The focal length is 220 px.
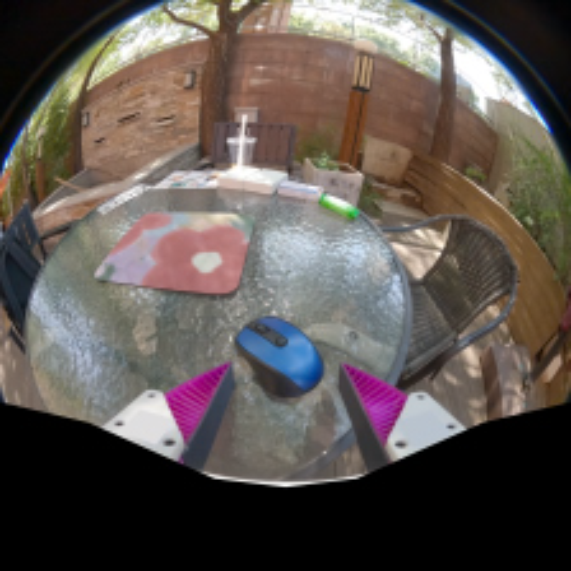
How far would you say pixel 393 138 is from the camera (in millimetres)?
2700

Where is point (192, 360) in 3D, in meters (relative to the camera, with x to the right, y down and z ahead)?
(-0.095, 0.077, 0.204)

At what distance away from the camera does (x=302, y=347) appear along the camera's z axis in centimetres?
20.1

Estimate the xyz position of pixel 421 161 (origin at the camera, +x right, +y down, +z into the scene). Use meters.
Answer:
(2.075, -1.875, 2.526)

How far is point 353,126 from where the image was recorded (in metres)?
1.689

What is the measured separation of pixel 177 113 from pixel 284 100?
1.542 meters

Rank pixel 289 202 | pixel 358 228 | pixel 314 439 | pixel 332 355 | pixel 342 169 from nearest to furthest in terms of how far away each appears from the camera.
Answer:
pixel 314 439, pixel 332 355, pixel 358 228, pixel 289 202, pixel 342 169

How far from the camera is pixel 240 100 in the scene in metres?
2.295

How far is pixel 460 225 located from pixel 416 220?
2.079m

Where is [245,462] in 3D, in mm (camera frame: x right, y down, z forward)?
(-33, 148, 138)

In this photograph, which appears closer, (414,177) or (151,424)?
(151,424)

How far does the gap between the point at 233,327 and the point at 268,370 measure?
7.4cm

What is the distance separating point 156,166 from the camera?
1.612 m

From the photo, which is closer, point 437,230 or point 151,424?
point 151,424

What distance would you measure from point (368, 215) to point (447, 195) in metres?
1.287

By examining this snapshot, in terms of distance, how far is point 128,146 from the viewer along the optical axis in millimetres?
2272

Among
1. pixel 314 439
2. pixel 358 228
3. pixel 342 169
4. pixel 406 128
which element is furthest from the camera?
pixel 406 128

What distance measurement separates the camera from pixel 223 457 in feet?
0.454

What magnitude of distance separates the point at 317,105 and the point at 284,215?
3.184 meters

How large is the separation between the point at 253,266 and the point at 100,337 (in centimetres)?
23.7

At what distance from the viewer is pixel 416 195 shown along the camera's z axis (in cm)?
270.8

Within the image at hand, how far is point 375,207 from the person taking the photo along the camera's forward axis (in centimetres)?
241.5

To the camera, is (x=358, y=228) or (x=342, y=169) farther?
(x=342, y=169)
